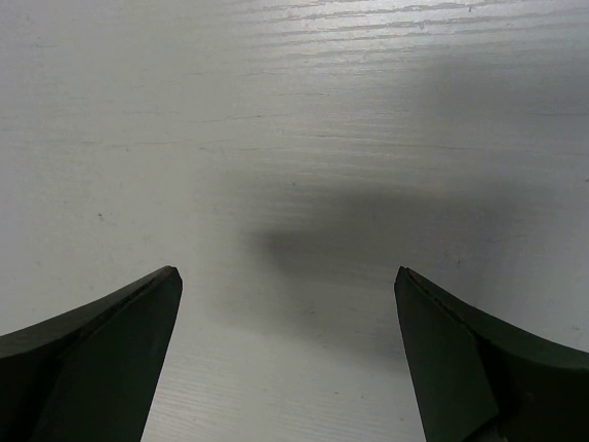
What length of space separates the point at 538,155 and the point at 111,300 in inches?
5.93

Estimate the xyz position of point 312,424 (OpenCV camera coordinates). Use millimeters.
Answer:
(11, 120, 232)

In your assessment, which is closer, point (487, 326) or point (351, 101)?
point (487, 326)

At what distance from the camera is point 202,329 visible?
23.2 centimetres

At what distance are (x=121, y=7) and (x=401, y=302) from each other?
0.554 feet

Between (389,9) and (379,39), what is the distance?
0.010m

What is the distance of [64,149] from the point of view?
0.707ft

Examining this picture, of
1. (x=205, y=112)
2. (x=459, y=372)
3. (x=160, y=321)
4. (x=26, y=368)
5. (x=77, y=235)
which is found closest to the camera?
(x=26, y=368)

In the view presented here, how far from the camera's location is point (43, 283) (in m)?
0.263

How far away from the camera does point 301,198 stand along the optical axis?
182 millimetres

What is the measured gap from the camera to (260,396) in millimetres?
238

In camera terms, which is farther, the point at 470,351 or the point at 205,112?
the point at 205,112

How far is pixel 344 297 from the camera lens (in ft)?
0.635

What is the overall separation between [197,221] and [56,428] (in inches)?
5.30

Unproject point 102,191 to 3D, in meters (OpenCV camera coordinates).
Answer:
(-0.103, -0.016, 0.218)

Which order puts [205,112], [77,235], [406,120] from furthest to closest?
[77,235] → [205,112] → [406,120]

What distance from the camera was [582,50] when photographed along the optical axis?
5.13 inches

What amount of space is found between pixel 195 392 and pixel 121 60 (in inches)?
7.72

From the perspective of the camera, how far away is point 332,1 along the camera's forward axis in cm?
14.9

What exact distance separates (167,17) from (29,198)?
5.59 inches

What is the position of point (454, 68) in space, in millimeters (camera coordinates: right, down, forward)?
(58, -55, 144)

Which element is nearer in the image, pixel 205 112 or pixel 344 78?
pixel 344 78

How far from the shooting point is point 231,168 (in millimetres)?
188
